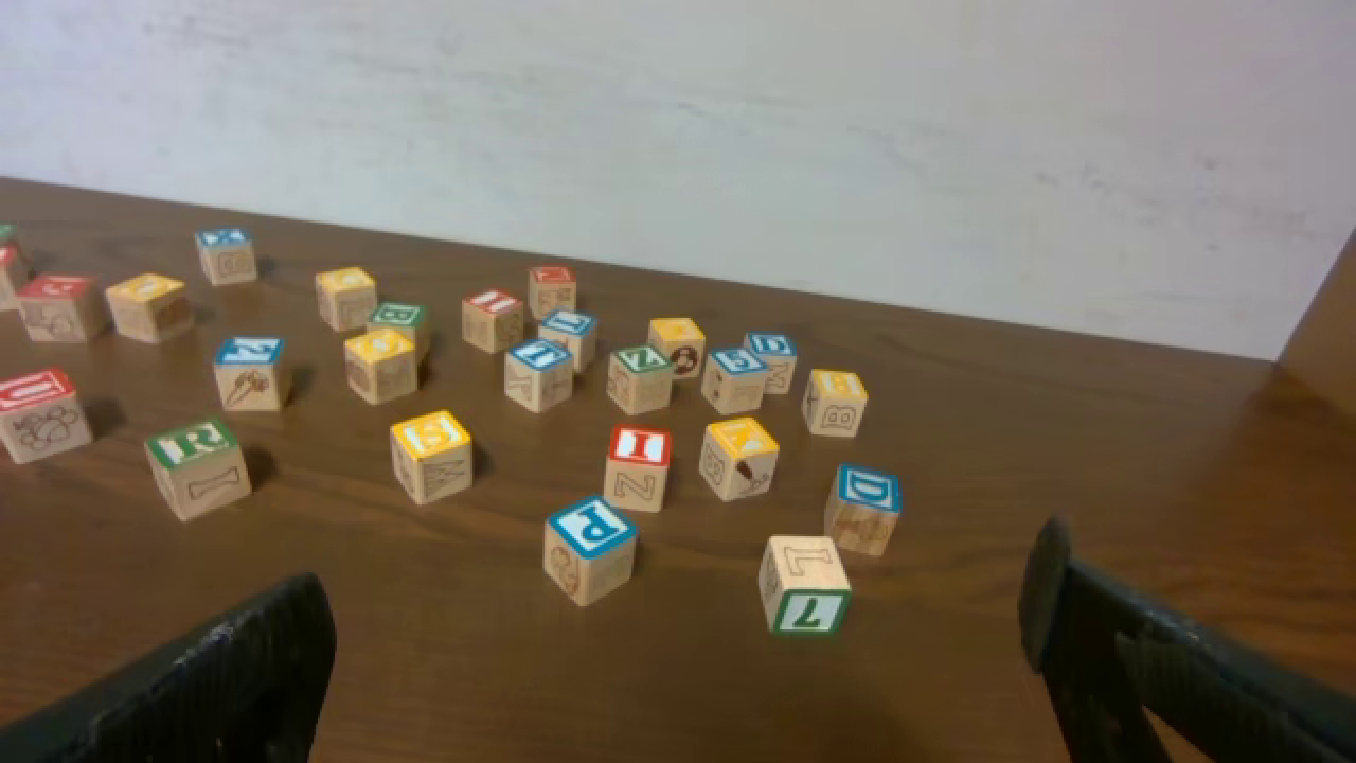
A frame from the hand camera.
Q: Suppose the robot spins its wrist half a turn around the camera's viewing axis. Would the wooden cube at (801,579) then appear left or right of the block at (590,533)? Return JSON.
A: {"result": "left"}
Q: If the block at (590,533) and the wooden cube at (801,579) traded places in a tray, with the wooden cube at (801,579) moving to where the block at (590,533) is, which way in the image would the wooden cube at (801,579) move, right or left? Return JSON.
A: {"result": "left"}
